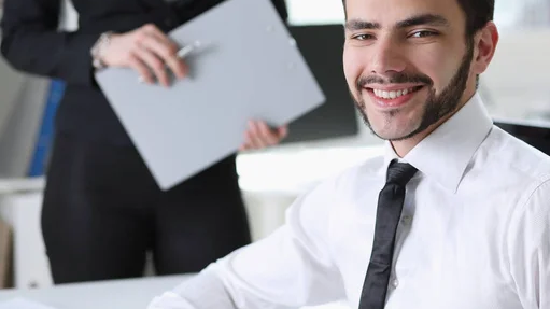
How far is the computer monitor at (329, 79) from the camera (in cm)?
331.6
